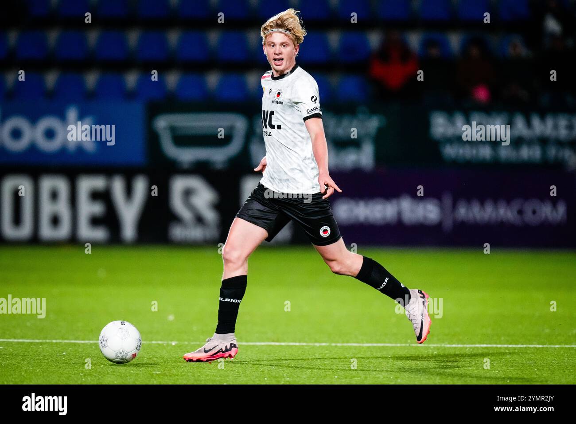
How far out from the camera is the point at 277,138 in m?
5.96

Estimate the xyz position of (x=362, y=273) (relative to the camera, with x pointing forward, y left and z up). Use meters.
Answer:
(6.15, -0.51, -0.42)

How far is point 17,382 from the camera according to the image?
5.08m

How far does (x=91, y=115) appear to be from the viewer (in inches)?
579

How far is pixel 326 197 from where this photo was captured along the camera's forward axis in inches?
226

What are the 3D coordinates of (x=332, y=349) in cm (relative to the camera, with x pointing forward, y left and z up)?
(646, -32, -99)

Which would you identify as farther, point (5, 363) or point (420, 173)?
point (420, 173)

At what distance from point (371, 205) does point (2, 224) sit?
5.79 m

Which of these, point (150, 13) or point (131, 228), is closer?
point (131, 228)

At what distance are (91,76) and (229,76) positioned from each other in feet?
8.36

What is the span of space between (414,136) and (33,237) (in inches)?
250

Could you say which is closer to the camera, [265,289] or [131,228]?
[265,289]

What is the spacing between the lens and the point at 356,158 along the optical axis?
14.8 m

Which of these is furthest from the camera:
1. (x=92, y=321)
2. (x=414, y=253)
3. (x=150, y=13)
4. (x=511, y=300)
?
(x=150, y=13)

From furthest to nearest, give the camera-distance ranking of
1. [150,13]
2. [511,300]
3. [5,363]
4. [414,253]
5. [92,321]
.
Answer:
[150,13] → [414,253] → [511,300] → [92,321] → [5,363]

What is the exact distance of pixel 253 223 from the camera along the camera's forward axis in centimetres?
594

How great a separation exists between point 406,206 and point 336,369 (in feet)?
29.1

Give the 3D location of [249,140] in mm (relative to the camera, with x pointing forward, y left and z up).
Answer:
(14711, 626, 1162)

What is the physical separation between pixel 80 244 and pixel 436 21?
821 cm

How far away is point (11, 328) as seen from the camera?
7.28 meters

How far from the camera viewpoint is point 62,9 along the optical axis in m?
17.3

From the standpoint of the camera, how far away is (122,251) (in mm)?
13812

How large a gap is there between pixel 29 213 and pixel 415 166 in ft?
20.4
